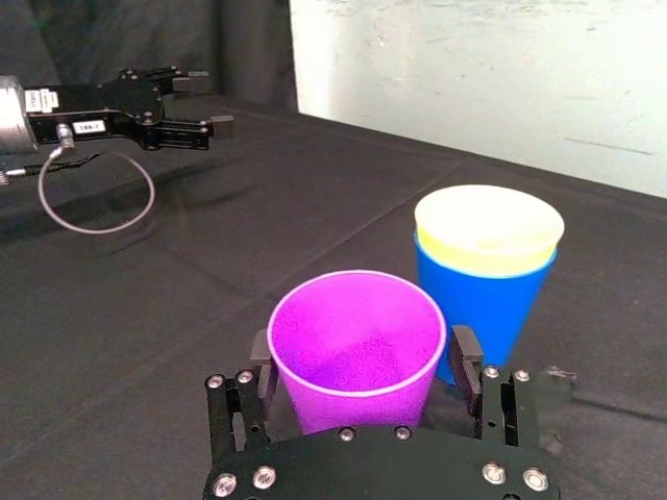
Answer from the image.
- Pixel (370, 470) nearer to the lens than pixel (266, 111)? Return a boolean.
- True
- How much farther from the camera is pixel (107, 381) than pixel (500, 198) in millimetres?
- I'd say 38 mm.
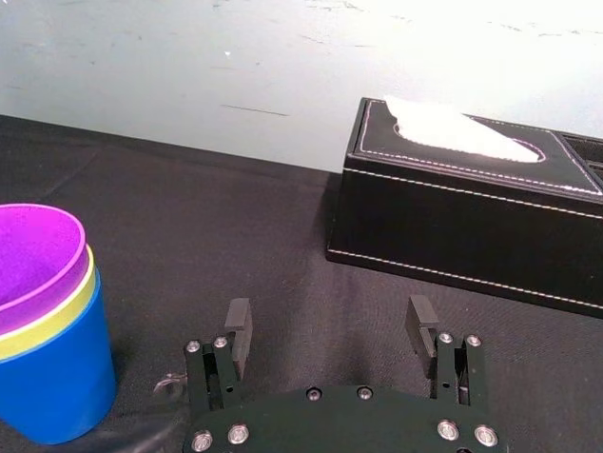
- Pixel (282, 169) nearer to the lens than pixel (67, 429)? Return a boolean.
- False
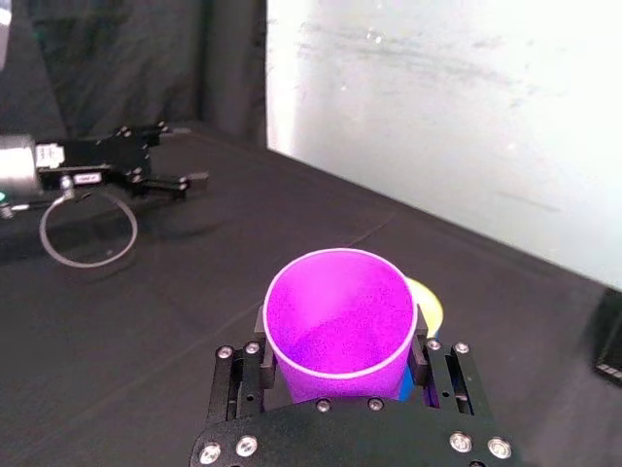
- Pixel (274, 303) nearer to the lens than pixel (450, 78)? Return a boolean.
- True
